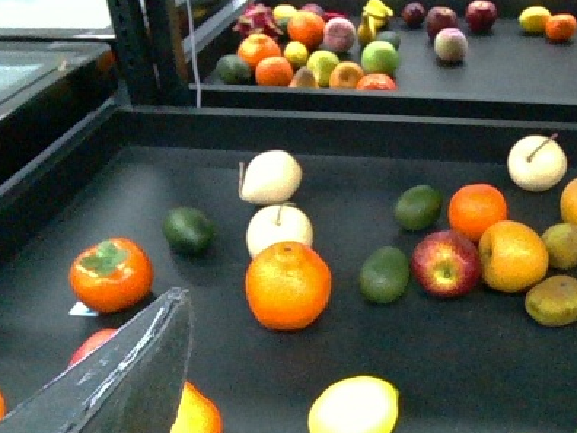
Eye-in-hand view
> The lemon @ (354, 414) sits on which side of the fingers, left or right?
The lemon @ (354, 414)? left.
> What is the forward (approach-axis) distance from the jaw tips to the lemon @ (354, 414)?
Roughly 25.5 centimeters.
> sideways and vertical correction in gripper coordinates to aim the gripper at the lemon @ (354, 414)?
Move 2.7 centimeters left and 35.4 centimeters down.
